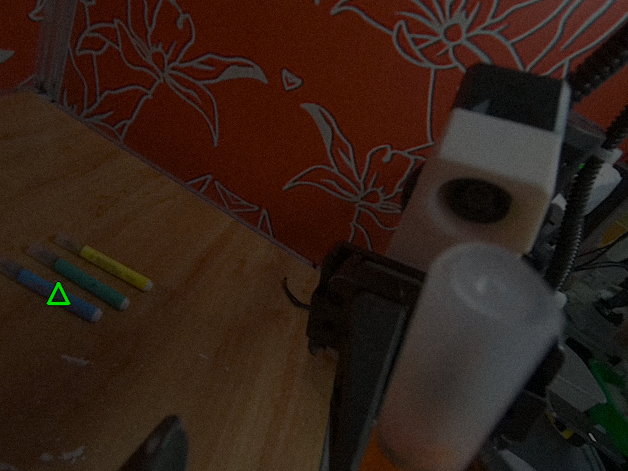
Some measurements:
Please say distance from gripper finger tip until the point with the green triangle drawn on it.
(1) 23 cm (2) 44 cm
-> 2
